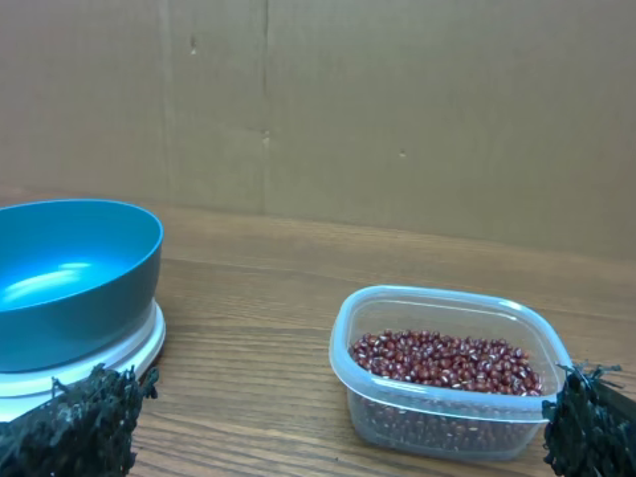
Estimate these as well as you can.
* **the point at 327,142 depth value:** 59.5 cm
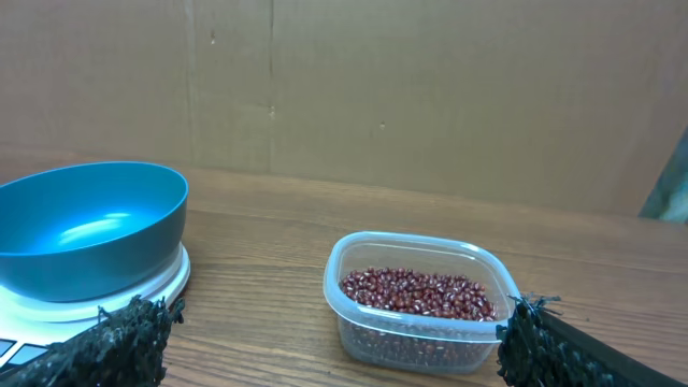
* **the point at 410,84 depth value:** 55.6 cm
